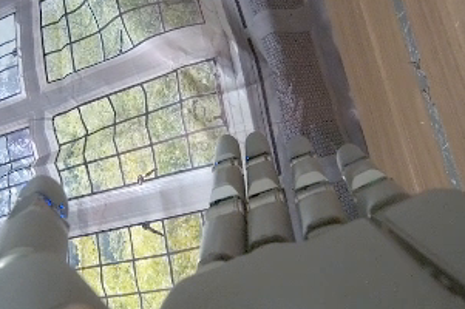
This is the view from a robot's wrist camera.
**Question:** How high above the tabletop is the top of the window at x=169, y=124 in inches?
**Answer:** Its top is 20.8 inches up.

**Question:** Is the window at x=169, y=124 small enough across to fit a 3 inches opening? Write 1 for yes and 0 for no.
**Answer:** 0

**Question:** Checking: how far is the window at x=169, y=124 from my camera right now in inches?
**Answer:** That's 23.3 inches.

